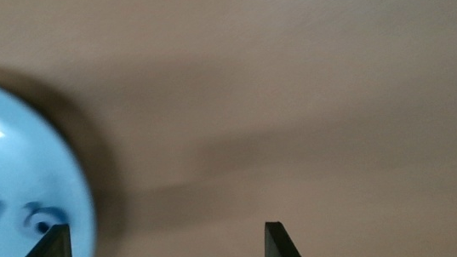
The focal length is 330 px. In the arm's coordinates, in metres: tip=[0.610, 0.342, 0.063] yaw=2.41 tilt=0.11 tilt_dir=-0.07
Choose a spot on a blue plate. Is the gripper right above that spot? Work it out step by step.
Blue plate: at (0, 178)
Where the gripper would land: (183, 175)
Error right in the picture ≈ -0.129 m
Error up in the picture ≈ -0.002 m
Picture right, in the arm's axes = (cos(yaw), sin(yaw)) = (cos(2.41), sin(2.41)) = (-0.744, 0.668)
Picture up, in the arm's axes = (-sin(yaw), cos(yaw)) = (-0.668, -0.744)
Move = error right × picture right + error up × picture up = -0.129 × (-0.744, 0.668) + (-0.002) × (-0.668, -0.744) = (0.097, -0.085) m
New position = tip + move = (0.610, 0.342) + (0.097, -0.085) = (0.707, 0.257) m
Length of the move = √(0.097² + (-0.085)²) = 0.129 m
Lined up (within 0.02 m)? 0.129 ≥ 0.02, so no
